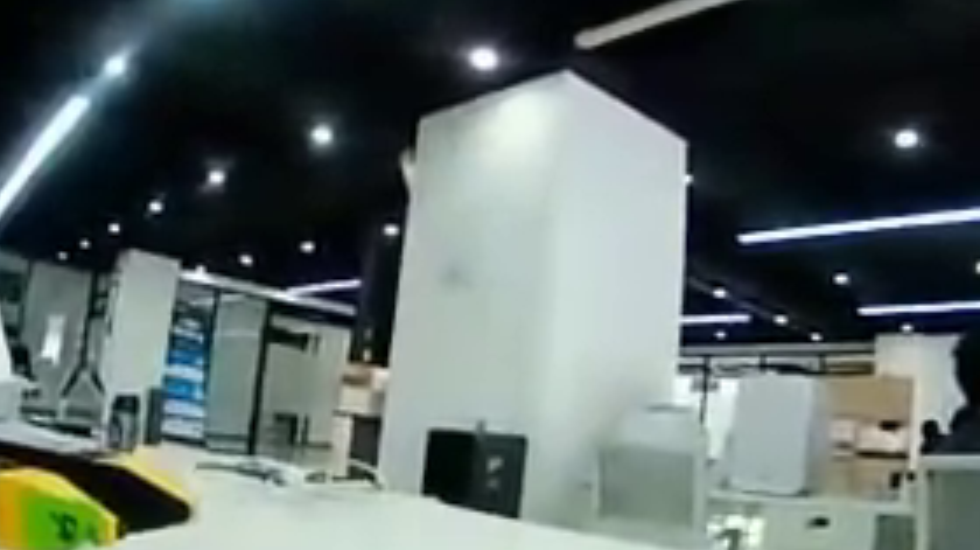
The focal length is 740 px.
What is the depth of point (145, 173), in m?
4.924
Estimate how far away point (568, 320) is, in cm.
299.6
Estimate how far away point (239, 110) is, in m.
4.213
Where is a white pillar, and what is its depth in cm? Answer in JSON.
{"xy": [540, 285], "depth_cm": 300.7}
